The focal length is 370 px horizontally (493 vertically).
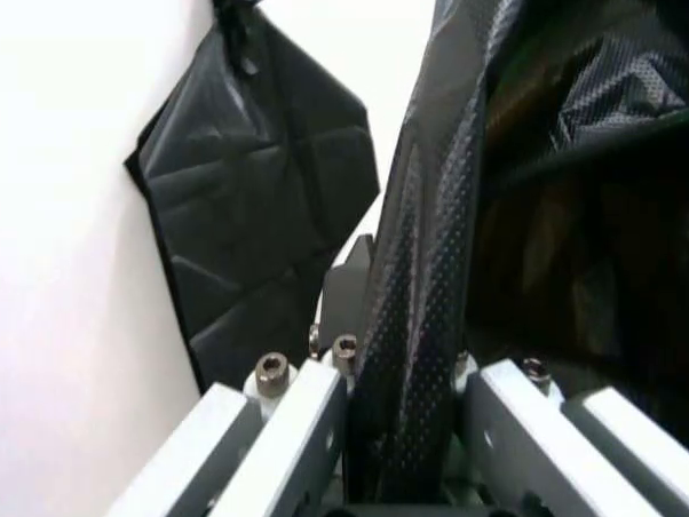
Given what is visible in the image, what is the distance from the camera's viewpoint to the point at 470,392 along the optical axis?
3.47 inches

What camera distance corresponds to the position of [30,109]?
0.32 m

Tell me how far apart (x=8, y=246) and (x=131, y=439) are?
0.17 m

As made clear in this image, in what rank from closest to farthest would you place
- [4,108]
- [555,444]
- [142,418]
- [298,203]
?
[555,444] < [4,108] < [142,418] < [298,203]

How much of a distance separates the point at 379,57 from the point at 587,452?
1.991ft

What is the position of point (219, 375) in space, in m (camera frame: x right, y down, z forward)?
(-0.129, 0.090, 0.380)

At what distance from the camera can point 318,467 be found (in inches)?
3.03

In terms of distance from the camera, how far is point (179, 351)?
39.6cm

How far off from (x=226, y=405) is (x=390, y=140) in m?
0.58

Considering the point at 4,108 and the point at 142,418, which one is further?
the point at 142,418

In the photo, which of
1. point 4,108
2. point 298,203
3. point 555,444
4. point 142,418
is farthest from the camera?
point 298,203

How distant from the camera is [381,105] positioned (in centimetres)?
60.8

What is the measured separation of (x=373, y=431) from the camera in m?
0.09

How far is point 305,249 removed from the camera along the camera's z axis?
46.7cm

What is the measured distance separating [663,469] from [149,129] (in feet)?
1.39

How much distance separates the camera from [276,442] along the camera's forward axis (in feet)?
0.23

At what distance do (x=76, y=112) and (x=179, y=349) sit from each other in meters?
0.20

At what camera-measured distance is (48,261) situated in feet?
1.06

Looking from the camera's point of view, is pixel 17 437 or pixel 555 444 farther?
pixel 17 437

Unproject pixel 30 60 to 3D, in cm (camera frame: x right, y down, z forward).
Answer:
(-27.1, -12.8, 31.7)

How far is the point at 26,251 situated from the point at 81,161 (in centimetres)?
7.3

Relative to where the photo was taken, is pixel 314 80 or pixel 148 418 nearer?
pixel 148 418

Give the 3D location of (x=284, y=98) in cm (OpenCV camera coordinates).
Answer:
(-7.3, -14.5, 44.9)
